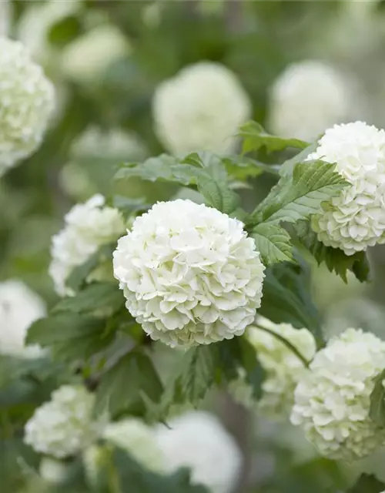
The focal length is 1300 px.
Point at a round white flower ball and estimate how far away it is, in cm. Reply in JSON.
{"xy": [189, 273], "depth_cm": 57.7}
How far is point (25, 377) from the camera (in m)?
0.836
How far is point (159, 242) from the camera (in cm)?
58.4
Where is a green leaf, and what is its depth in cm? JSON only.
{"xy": [299, 193], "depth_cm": 60.8}
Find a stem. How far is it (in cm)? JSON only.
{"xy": [286, 344], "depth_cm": 71.5}
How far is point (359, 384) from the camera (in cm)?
66.6
